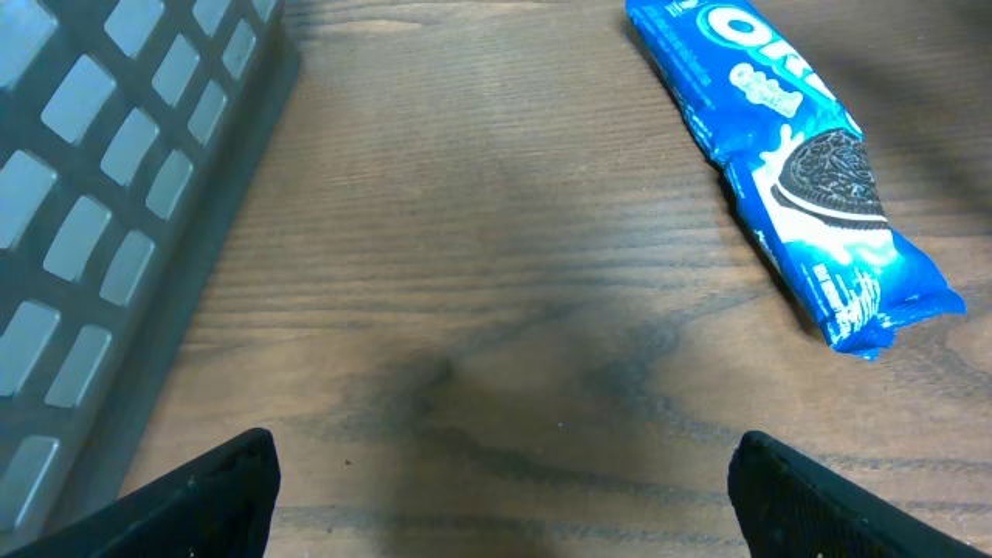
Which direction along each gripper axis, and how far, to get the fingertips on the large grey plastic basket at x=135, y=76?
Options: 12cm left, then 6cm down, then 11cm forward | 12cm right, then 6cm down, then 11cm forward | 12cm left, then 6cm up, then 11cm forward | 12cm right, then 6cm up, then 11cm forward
12cm left, then 6cm up, then 11cm forward

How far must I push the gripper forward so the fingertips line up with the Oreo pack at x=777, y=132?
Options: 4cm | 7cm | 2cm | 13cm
13cm

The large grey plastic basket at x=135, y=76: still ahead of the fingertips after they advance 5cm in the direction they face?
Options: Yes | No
Yes

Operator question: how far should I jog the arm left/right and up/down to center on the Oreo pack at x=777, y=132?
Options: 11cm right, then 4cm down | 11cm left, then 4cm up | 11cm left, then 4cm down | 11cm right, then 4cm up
11cm right, then 4cm up

